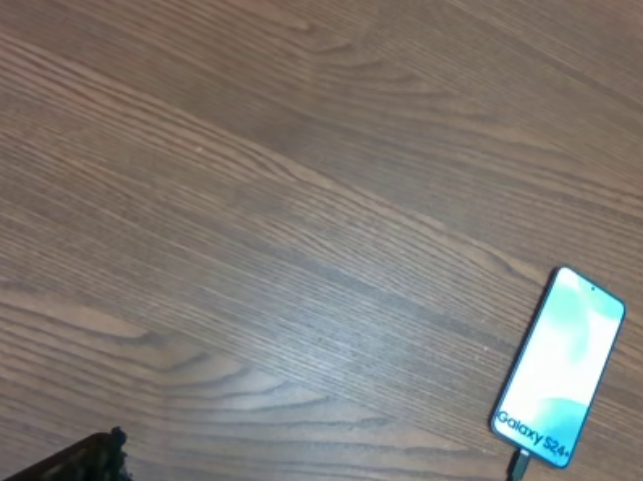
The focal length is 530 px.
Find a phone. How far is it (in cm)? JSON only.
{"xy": [542, 412], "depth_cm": 42.4}
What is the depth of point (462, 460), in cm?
40.7
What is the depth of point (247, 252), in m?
0.392
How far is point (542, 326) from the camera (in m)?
0.440
